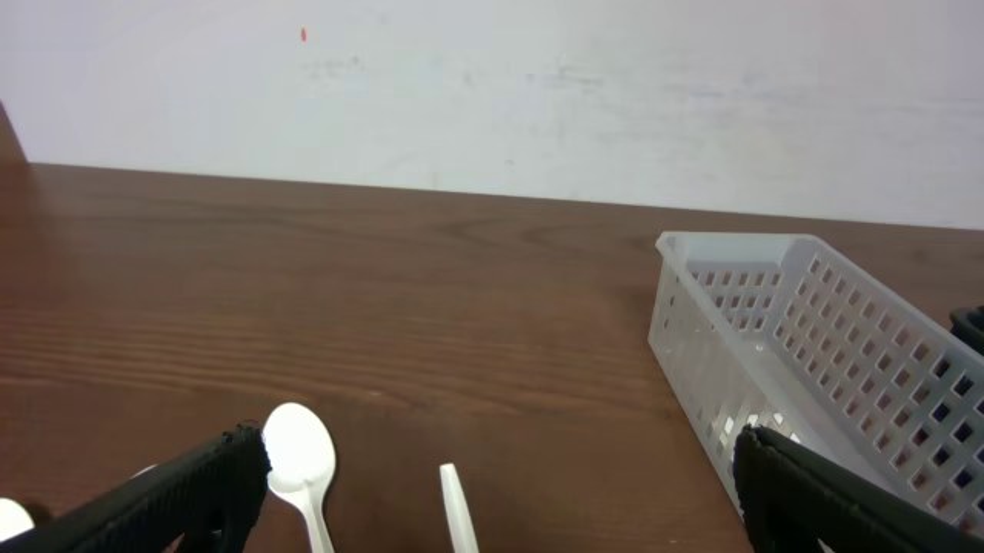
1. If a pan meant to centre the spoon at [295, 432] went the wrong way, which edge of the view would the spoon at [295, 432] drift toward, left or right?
left
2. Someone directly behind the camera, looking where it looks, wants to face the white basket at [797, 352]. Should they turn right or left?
right
